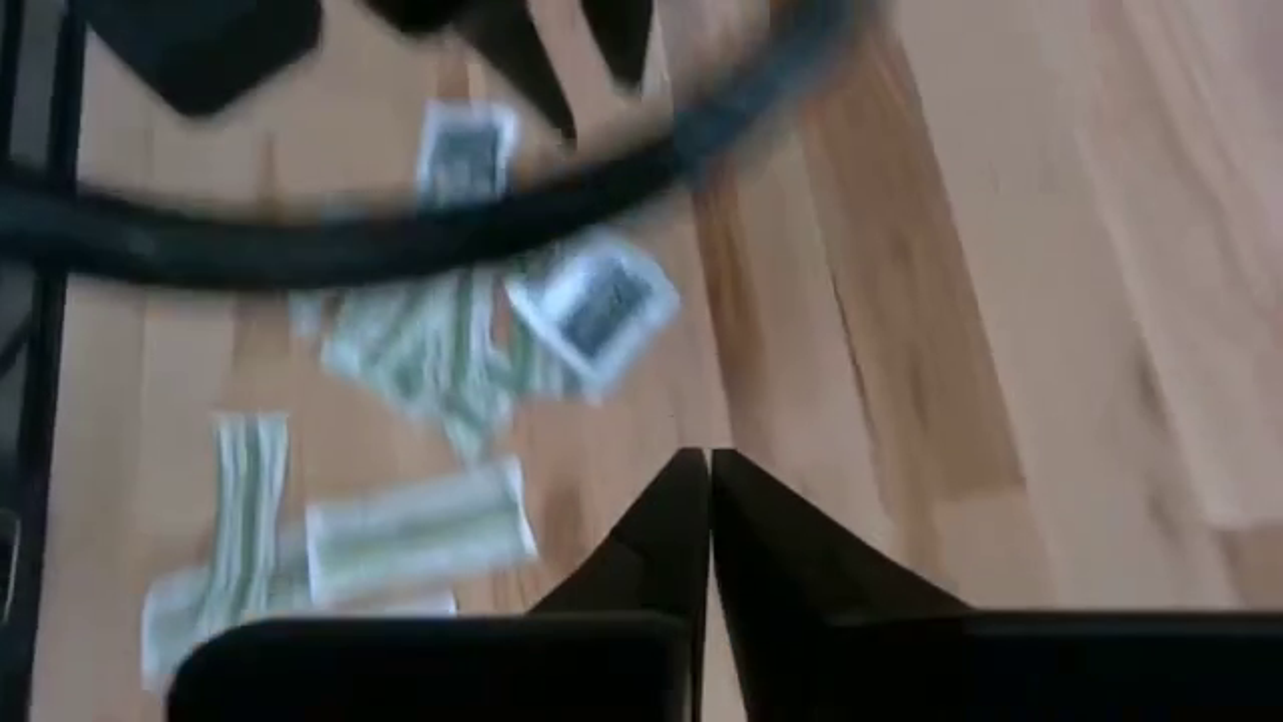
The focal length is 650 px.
Find the depth of the small white packet at [604, 301]. Measure in millimeters.
About 245 millimeters.
For a 100 millimeters opening, is the small white packet at [604, 301] narrow enough? Yes or no?
Yes
